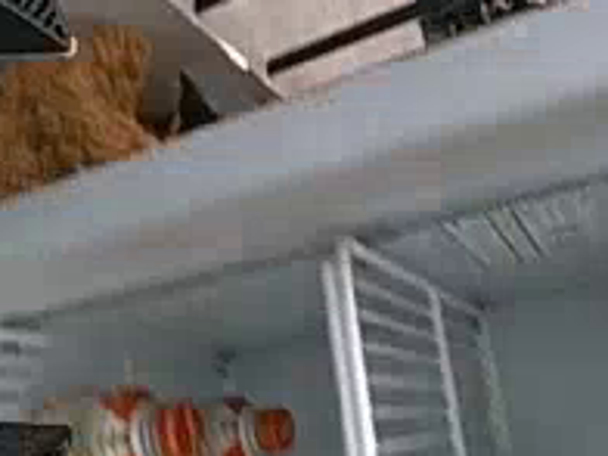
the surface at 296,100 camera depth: 0.320 meters
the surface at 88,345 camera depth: 0.563 meters
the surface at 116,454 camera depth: 0.432 meters
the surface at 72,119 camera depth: 1.159 meters
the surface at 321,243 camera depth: 0.393 meters
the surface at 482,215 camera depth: 0.369 meters
